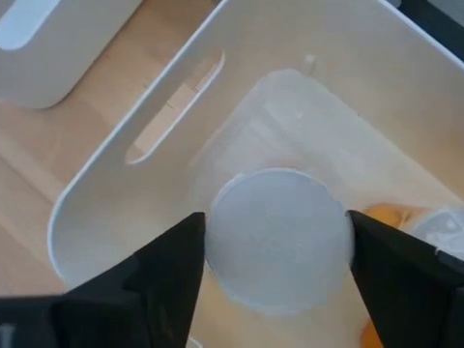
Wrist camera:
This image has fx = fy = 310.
Image up/down needed from the gripper's centerline for the white bin at pixel <310, 51> = up
the white bin at pixel <310, 51> forward offset from the jaw tips along the gripper's pointing direction (inches) = 3.4
L/R of the white bin at pixel <310, 51> w.r.t. gripper = right
